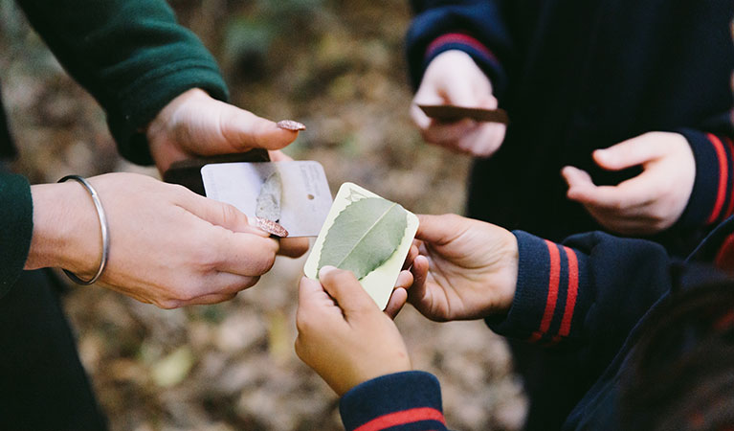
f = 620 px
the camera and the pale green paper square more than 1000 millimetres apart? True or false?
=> False.
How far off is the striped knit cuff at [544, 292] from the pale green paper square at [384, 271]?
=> 117 millimetres.
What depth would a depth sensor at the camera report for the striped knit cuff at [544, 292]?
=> 448 millimetres.
